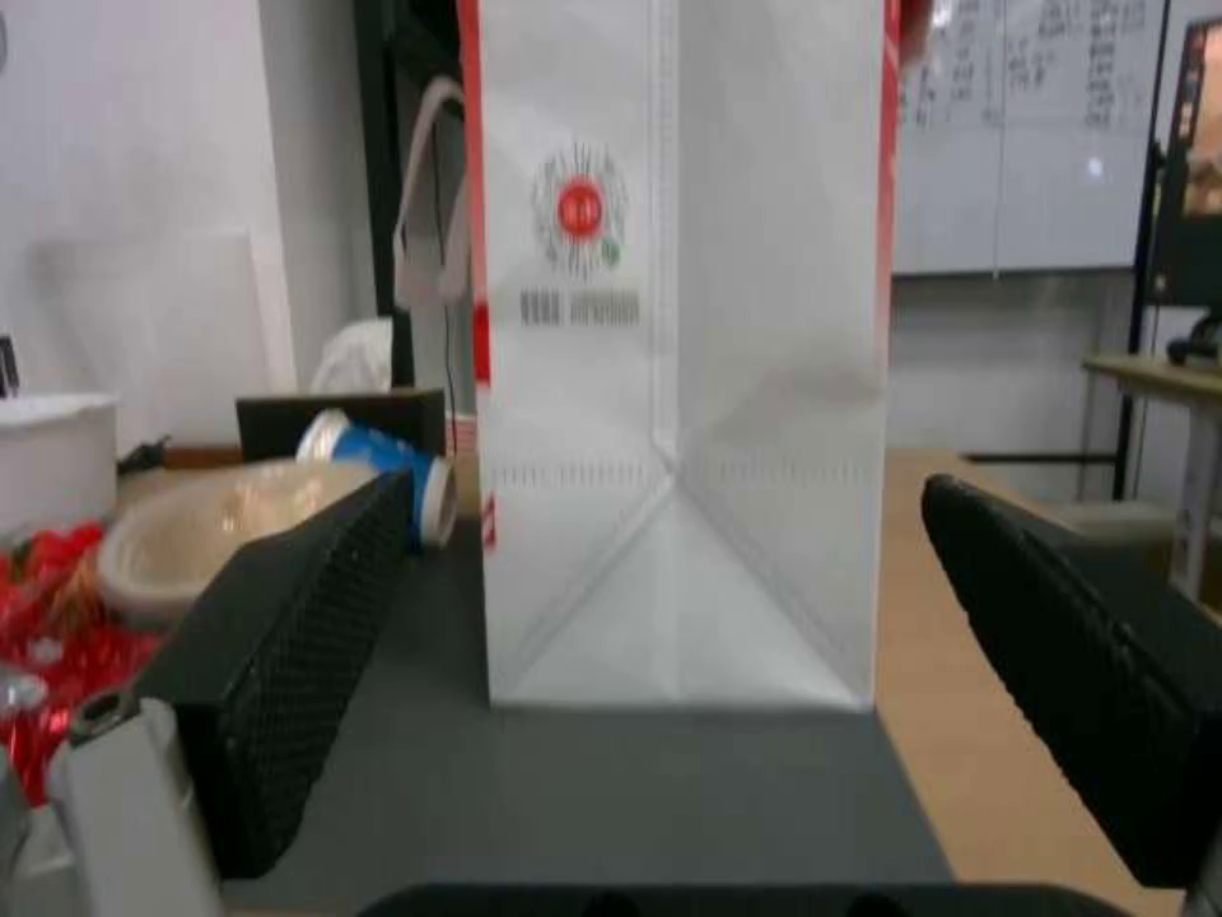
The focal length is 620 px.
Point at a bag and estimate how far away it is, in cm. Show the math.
Location: (675, 383)
Edge pixels: (490, 354), (886, 354)
Size in pixels = 886 - 490 = 396 px
Physical size: about 18.0 cm
Distance = focal length * physical size / size in pixels = 620 * 18.0 / 396 = 28.2 cm
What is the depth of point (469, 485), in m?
0.700
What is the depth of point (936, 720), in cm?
29.6
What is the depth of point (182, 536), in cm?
40.1
